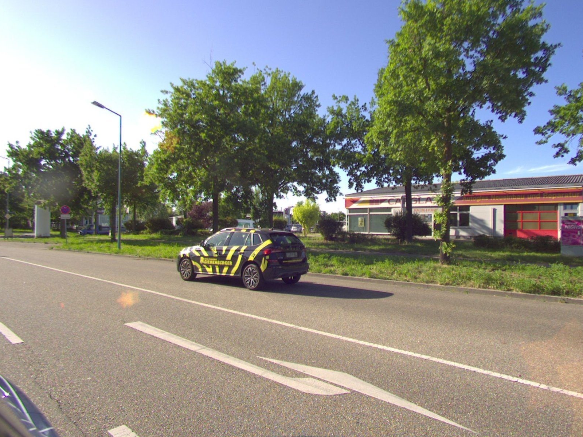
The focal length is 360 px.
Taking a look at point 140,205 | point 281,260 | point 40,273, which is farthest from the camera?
point 140,205

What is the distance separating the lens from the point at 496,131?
10284 mm

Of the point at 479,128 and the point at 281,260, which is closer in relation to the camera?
the point at 281,260

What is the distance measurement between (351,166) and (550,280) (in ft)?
41.5

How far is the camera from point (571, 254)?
14.8 m

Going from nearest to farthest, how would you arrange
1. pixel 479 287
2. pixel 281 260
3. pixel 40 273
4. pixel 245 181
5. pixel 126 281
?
pixel 281 260 → pixel 479 287 → pixel 126 281 → pixel 40 273 → pixel 245 181

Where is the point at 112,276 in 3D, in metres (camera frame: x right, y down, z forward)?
(-5.62, 1.79, 11.67)

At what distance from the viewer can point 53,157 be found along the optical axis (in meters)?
33.5

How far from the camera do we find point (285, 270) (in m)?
8.42

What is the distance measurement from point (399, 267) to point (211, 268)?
6.03 m

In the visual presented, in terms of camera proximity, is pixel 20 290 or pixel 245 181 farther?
pixel 245 181

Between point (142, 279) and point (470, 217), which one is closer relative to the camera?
point (142, 279)

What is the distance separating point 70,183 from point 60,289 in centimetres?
3184

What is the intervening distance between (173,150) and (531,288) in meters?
14.4

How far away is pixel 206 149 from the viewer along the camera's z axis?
17.0 meters

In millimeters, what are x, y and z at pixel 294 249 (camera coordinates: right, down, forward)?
(79, 698, 8438)

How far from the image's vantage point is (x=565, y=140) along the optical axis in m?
16.0

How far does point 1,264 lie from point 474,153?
22.4 m

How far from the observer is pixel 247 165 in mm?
17312

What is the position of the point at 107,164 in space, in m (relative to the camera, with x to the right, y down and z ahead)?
(-13.36, -3.87, 27.00)

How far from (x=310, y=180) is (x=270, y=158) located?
7243 mm

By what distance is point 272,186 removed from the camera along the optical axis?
20.5 meters

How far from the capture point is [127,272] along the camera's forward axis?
13.0 m
